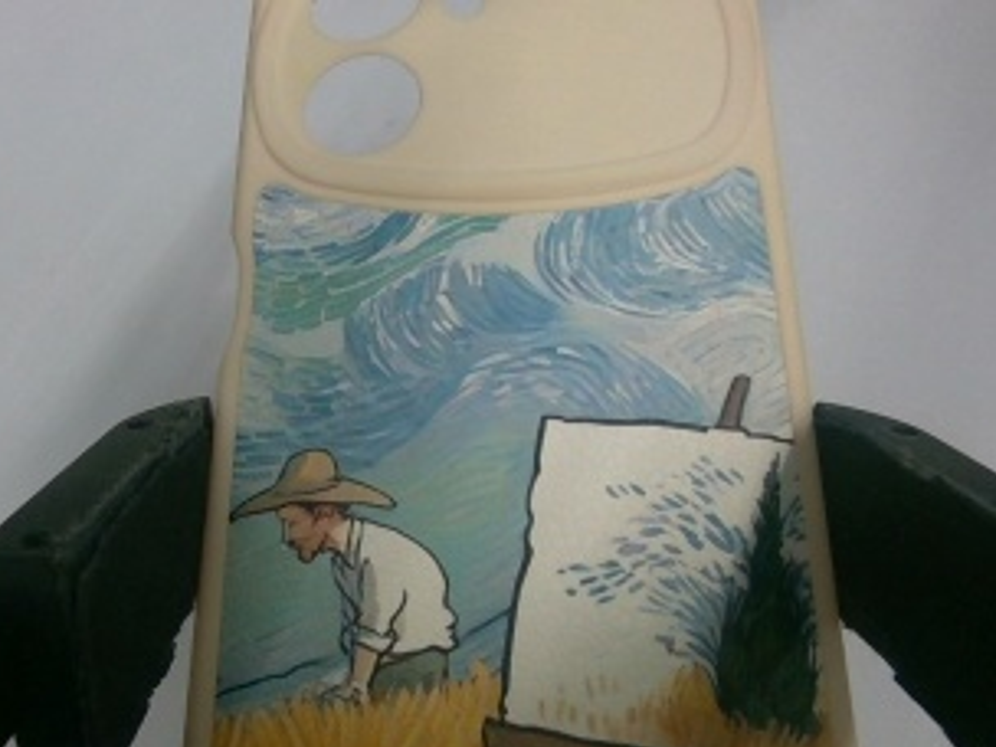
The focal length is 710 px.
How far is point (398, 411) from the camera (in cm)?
8.1
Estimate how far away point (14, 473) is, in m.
0.19
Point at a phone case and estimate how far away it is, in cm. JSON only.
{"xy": [516, 591], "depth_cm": 7.5}
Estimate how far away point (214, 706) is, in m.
0.07
